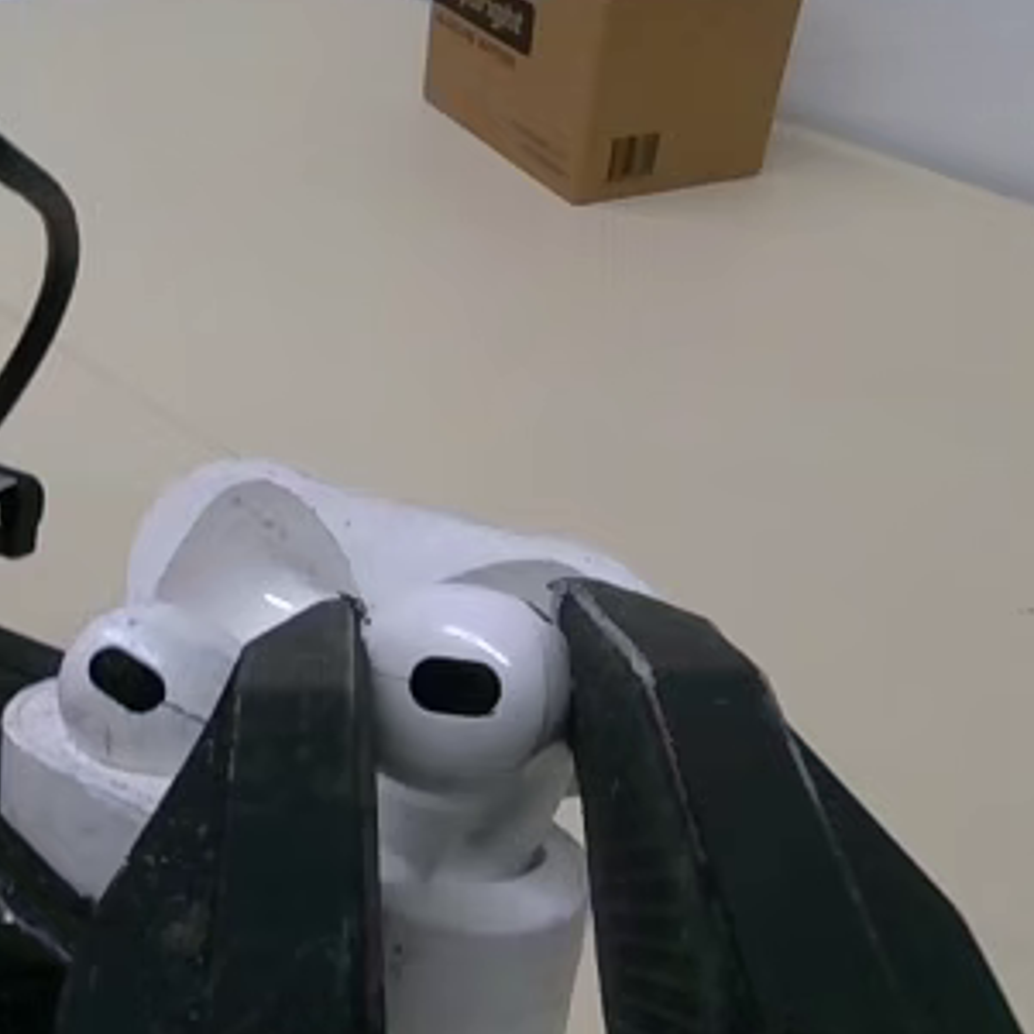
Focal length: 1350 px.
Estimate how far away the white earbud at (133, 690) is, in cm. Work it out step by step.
Physical size ~ 1.4 cm
Opposite edges: (99, 760), (175, 609)
Size in pixels = sqrt((175 - 99)**2 + (760 - 609)**2) = 169 px
Distance = focal length * physical size / size in pixels = 1350 * 1.4 / 169 = 11.2 cm
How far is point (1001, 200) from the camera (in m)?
0.614
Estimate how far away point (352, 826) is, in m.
0.069
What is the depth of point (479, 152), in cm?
62.0
